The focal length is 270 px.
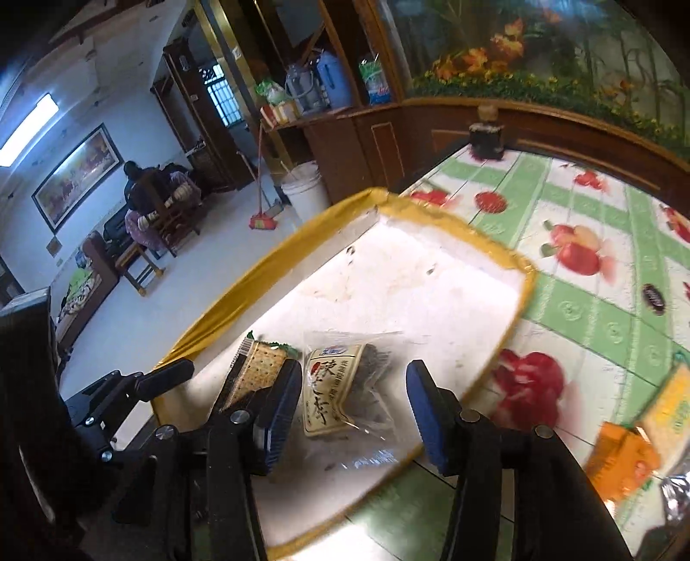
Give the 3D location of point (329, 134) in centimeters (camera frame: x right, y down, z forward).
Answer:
(-12.5, -88.1, 124.6)

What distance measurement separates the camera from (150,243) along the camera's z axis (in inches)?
93.15

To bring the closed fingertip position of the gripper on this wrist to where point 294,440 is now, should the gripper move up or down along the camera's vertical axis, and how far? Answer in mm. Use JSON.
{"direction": "down", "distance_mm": 62}

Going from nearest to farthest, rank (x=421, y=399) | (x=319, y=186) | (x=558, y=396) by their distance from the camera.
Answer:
(x=421, y=399)
(x=558, y=396)
(x=319, y=186)

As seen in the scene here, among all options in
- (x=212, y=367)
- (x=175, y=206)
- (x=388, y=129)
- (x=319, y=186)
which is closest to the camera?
(x=212, y=367)

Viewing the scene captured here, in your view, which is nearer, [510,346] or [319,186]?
[510,346]

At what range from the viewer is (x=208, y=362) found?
0.225 metres

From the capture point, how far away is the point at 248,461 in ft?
0.214

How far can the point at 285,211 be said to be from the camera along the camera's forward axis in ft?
7.145

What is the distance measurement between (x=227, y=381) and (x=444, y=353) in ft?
0.553

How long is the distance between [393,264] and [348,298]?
5.3 centimetres

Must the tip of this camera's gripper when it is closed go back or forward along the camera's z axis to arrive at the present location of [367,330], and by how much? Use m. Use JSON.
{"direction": "forward", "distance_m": 0.081}

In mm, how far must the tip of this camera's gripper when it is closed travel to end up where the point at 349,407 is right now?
33

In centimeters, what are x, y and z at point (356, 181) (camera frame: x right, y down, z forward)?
(2.6, -65.9, 140.8)

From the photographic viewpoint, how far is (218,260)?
79.54 inches

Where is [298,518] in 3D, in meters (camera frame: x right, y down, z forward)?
(-0.035, 0.144, 0.126)

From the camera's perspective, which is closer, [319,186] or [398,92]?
[398,92]

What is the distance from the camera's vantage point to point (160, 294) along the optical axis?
6.734 ft

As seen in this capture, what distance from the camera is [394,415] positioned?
0.157 metres

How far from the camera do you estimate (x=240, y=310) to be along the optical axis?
0.746 feet

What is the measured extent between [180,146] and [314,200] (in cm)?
354.3

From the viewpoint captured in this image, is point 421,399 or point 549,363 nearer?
point 421,399

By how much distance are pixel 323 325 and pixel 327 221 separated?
0.323 feet

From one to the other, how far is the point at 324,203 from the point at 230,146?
2255mm

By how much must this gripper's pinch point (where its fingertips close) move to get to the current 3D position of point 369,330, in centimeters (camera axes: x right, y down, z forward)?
(1.2, -1.0, 8.1)

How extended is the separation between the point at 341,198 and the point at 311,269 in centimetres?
148.5

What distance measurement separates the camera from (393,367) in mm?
183
